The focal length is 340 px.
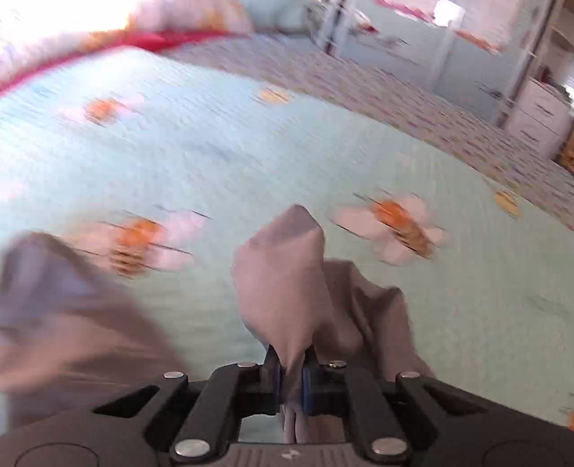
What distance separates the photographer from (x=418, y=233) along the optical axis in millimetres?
424

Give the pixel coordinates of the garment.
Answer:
(291, 279)

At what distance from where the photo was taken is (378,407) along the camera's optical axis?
70mm

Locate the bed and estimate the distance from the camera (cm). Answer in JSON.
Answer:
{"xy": [497, 288], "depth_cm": 37.9}

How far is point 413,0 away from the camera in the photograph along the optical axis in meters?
1.60

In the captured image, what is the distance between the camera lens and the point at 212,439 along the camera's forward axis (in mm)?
57

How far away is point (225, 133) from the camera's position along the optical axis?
521mm

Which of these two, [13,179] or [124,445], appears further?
[13,179]

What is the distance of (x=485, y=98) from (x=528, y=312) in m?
1.98

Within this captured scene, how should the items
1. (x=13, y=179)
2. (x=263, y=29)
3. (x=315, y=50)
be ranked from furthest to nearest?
(x=263, y=29) → (x=315, y=50) → (x=13, y=179)

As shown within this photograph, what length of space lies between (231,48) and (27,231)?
3.296 feet

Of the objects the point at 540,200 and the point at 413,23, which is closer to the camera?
the point at 540,200

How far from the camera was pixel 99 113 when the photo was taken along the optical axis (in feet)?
1.68

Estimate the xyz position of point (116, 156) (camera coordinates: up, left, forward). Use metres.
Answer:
(0.113, 0.239, 0.422)

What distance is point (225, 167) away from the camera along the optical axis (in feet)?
1.46

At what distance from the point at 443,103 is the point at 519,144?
353 mm

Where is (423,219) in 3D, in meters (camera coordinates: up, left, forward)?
(0.024, -0.196, 0.454)

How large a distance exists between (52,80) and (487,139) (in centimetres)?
126.6

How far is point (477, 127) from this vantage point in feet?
3.34
